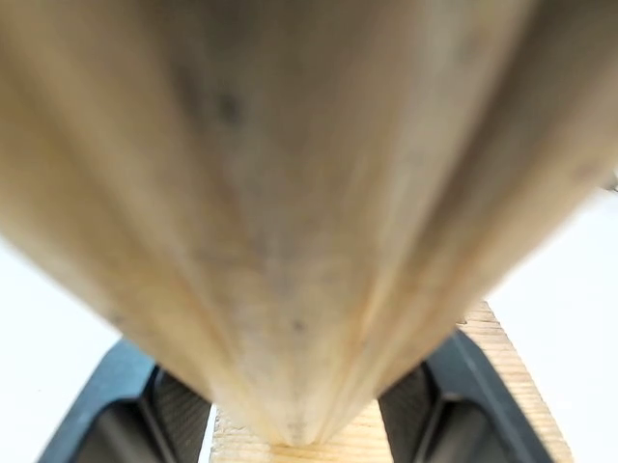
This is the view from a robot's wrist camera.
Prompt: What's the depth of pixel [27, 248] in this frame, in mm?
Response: around 48 mm

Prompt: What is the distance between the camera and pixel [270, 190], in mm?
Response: around 41 mm

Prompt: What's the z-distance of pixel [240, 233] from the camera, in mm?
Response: around 43 mm

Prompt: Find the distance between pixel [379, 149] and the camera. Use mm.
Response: around 39 mm

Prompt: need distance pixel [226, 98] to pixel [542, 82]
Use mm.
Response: around 41 mm

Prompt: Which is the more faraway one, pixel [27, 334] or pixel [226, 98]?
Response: pixel [27, 334]

